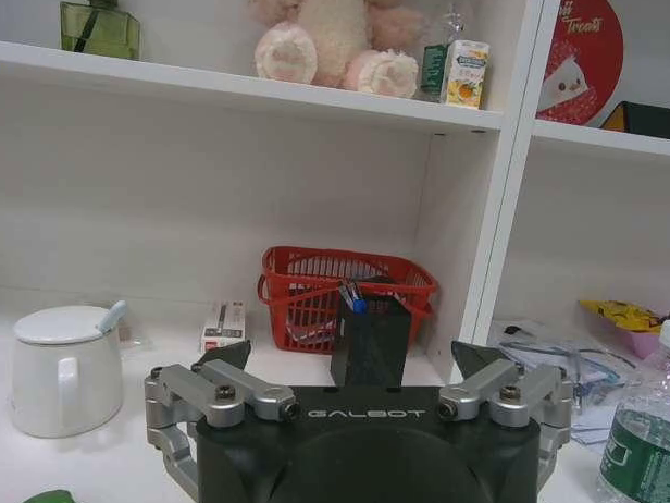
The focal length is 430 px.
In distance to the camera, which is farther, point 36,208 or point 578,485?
point 36,208

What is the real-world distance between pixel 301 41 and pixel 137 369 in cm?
42.2

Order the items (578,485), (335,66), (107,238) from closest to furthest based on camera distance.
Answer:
(578,485)
(335,66)
(107,238)

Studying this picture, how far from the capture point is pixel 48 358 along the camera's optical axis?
0.361 metres

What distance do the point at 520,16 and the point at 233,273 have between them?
1.803 feet

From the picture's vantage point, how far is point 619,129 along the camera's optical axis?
2.167 feet

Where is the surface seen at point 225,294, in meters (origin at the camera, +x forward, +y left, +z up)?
(0.739, 0.191, -0.075)

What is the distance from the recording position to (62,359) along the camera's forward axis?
0.364 metres

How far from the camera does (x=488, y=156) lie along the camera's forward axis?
506 millimetres

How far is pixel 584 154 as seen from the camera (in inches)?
26.06

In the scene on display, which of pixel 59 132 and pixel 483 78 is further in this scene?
pixel 59 132

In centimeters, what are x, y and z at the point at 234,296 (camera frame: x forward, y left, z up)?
(74.2, 17.6, -7.9)

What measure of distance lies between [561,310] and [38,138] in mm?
957

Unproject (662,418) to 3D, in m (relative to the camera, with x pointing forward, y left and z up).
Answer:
(0.345, -0.266, -0.136)

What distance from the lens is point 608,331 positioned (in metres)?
0.810

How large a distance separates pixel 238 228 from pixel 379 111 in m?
0.347

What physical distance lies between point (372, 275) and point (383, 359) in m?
0.264

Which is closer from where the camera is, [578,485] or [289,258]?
[578,485]

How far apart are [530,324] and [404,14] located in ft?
1.835

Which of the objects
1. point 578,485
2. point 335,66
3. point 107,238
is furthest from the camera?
point 107,238

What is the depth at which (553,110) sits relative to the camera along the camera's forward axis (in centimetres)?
64.8

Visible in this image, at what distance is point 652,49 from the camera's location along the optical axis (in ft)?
2.356

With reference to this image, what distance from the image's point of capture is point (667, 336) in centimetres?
35.0
